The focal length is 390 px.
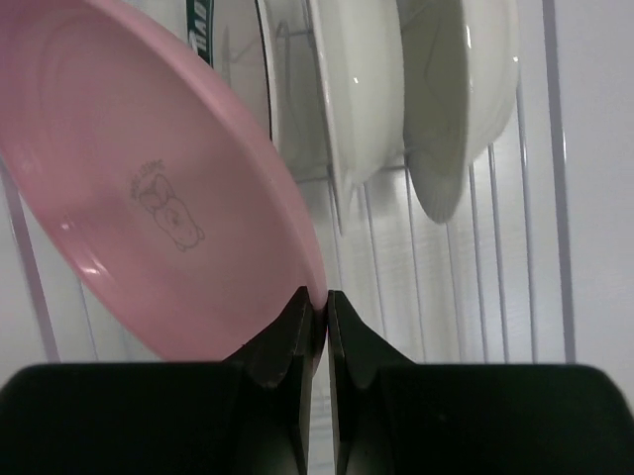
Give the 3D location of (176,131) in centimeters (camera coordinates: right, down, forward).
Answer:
(-5.5, -4.2, 14.5)

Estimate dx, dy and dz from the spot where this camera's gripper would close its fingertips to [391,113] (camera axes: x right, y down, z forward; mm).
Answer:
(33, -80, 27)

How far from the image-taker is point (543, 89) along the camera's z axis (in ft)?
1.04

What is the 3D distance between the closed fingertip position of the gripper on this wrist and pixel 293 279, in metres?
0.01

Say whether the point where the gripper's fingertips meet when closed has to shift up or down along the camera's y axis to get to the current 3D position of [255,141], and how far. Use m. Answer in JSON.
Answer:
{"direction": "up", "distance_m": 0.051}

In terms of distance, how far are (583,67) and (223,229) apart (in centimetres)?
32.6

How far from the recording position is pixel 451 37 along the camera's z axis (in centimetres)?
14.7

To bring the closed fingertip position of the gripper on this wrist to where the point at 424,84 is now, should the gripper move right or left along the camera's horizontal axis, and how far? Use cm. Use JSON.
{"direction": "right", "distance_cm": 5.0}

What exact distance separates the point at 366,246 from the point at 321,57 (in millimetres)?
211

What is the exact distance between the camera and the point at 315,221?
12.81 inches

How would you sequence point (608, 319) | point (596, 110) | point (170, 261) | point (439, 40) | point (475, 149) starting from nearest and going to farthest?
point (439, 40), point (475, 149), point (170, 261), point (596, 110), point (608, 319)

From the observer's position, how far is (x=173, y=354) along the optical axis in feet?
0.74

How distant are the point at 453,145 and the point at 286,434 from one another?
0.14m

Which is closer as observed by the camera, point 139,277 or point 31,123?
point 31,123

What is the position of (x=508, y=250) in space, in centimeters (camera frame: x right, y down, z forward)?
(15.9, 0.7, 33.4)

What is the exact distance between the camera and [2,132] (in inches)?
7.12

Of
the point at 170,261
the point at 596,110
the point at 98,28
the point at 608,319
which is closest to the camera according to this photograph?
the point at 98,28

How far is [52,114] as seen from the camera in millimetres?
170

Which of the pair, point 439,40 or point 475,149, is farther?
point 475,149

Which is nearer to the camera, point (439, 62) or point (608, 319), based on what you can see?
point (439, 62)

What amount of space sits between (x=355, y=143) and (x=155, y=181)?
0.293ft

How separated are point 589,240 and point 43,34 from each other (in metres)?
0.39

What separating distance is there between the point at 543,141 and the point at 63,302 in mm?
426

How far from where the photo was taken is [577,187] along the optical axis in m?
0.33

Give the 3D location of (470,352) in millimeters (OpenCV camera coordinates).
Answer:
(130, 98, 345)

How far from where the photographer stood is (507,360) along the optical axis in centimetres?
34.7

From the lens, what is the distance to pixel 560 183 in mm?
328
